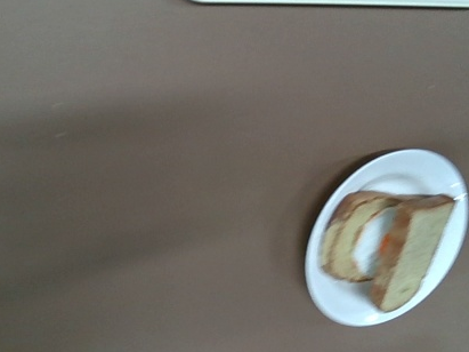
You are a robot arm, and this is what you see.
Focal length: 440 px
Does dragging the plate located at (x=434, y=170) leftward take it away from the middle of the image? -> no
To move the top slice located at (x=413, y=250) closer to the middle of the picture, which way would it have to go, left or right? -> left
